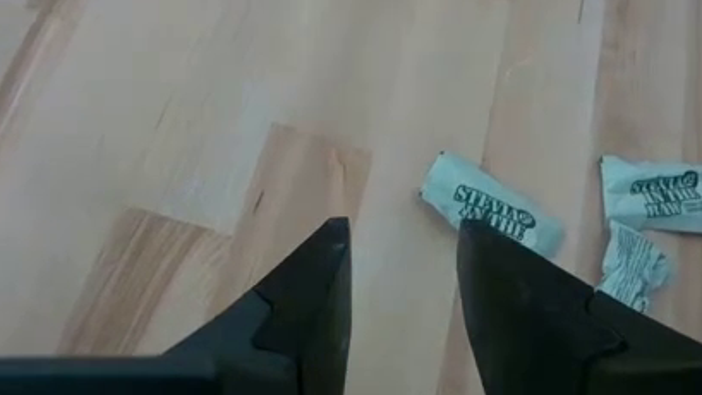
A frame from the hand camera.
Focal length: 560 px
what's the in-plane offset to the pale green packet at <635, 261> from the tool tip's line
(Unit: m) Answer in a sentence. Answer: Along its own axes, the gripper should go toward the pale green packet at <635, 261> by 0.100 meters right and 0.063 meters down.
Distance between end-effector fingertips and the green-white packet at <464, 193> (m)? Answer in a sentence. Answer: The green-white packet at <464, 193> lies roughly 0.116 meters from the fingertips.
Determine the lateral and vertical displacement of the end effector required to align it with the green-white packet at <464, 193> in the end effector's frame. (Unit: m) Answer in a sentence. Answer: The alignment correction needed for the green-white packet at <464, 193> in gripper coordinates is 0.032 meters right and 0.037 meters down.
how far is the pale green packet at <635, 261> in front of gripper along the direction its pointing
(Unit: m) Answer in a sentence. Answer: The axial distance from the jaws to the pale green packet at <635, 261> is 0.094 meters.
